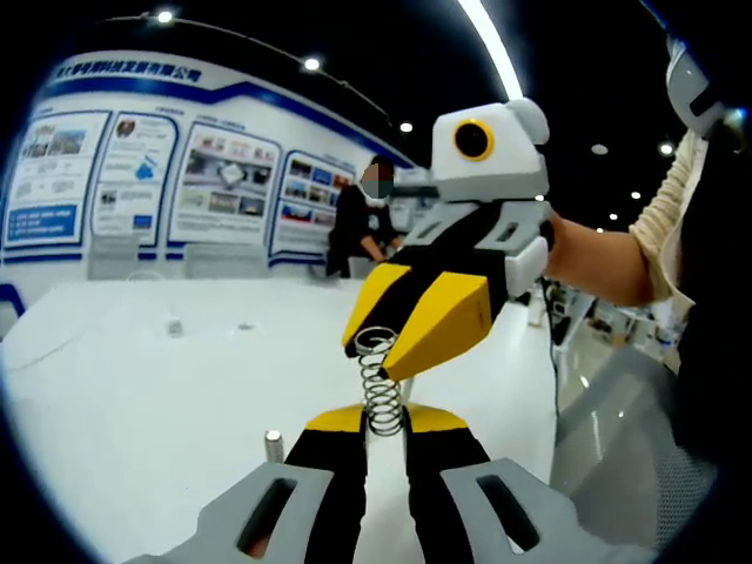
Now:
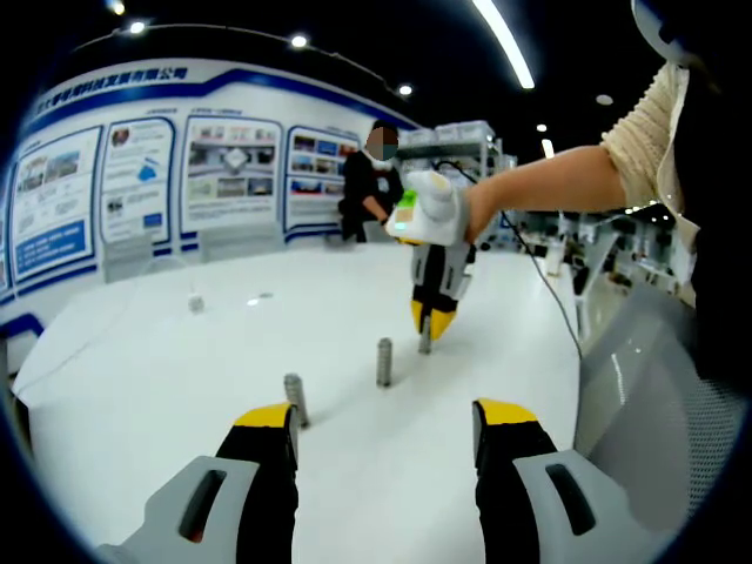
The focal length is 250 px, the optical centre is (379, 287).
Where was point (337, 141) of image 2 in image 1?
[333, 171]
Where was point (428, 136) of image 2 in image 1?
[422, 176]
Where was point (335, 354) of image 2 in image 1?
[314, 401]
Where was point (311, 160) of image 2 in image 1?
[305, 187]
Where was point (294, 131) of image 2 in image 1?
[292, 154]
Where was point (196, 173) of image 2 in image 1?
[192, 182]
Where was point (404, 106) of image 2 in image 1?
[403, 143]
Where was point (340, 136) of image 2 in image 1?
[336, 166]
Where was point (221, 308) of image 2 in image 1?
[200, 334]
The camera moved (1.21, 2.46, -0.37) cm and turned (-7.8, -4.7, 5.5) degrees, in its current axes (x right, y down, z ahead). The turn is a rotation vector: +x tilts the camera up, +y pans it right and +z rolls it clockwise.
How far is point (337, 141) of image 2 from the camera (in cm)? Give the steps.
Match in image 1: (333, 171)
Lens distortion: too large to triangulate
Estimated depth ≈ 238.9 cm
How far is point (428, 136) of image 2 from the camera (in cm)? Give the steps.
Match in image 1: (422, 176)
Lens distortion: too large to triangulate
Estimated depth ≈ 247.7 cm
